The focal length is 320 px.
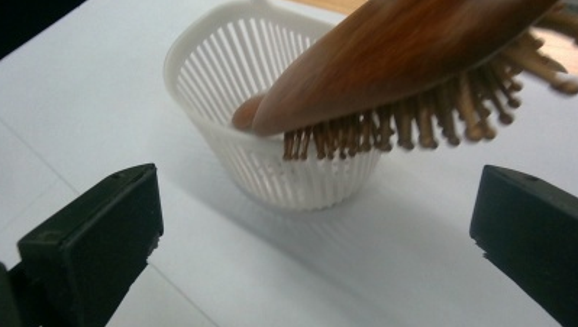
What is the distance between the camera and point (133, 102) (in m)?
0.316

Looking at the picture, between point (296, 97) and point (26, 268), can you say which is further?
point (296, 97)

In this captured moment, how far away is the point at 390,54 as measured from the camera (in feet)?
0.207

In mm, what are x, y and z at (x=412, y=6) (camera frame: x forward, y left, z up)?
(61, -24, 31)

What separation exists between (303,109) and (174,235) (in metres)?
0.176

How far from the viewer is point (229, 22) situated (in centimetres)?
21.7

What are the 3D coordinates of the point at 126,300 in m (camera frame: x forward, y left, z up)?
(0.213, 0.110, -0.093)

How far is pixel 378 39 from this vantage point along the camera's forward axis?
0.067 metres

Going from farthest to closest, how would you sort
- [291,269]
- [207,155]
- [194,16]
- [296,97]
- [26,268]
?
[194,16]
[207,155]
[291,269]
[296,97]
[26,268]

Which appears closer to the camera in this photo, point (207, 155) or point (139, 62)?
point (207, 155)

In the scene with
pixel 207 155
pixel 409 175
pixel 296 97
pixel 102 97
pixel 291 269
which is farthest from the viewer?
pixel 102 97

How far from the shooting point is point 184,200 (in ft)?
0.809

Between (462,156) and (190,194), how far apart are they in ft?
0.679

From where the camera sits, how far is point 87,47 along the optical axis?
383 millimetres

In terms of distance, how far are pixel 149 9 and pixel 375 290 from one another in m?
0.423

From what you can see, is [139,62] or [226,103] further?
[139,62]

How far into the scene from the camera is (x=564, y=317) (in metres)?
0.068

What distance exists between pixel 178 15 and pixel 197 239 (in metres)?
0.298

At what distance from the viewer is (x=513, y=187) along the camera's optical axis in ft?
0.256

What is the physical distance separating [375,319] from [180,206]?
158 millimetres

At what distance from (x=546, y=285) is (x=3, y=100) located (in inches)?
19.11

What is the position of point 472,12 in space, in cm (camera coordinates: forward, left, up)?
(5.0, -2.9, 2.4)

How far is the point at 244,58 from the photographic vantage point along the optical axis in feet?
0.781
